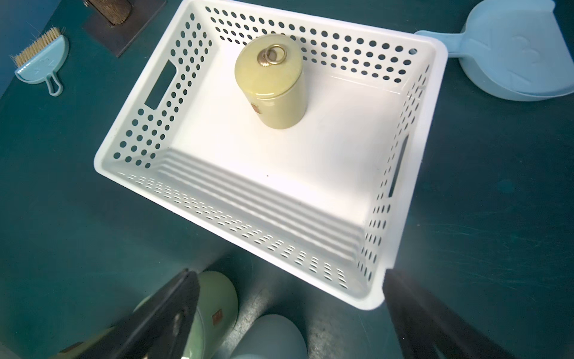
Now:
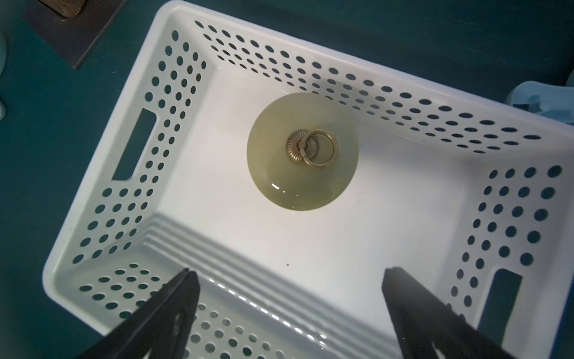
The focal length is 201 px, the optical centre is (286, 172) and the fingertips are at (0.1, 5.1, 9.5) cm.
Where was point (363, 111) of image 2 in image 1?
[319, 62]
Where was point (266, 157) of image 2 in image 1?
[248, 71]
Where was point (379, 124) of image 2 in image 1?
[332, 73]
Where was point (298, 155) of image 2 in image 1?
[265, 61]
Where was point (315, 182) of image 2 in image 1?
[275, 76]
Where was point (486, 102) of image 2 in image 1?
[380, 29]
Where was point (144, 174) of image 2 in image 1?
[165, 110]
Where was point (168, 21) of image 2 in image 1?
[188, 7]
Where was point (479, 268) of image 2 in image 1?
[396, 147]
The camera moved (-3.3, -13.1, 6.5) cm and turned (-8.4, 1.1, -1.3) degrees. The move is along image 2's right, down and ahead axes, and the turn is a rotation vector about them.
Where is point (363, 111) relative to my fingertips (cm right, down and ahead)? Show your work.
In image 1: (319, 62)
Lens distortion: small, but non-square pixels can throw off triangulation
Depth by eye ≈ 20.2 cm
Right of the camera ≈ 7.7 cm
Down from the camera ≈ -5.6 cm
From the fingertips = (right, down, depth) − fingertips = (7.7, -5.6, 20.2) − (0.1, 5.1, 9.5) = (7.6, -10.7, 10.7) cm
If I closed now, would that point be between the fingertips? no
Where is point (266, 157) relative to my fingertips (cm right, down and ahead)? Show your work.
In image 1: (248, 71)
Lens distortion: small, but non-square pixels can throw off triangulation
Depth by eye ≈ 14.3 cm
Right of the camera = (x − centre x) × depth / focal length = (266 − 286) × 14.3 / 201 = -1.4 cm
Down from the camera = (y − centre y) × depth / focal length = (157 − 172) × 14.3 / 201 = -1.1 cm
From the fingertips = (right, down, depth) − fingertips = (-1.4, -1.1, 14.3) − (0.1, 5.1, 9.5) = (-1.5, -6.2, 4.8) cm
If I closed now, would that point be between the fingertips? no
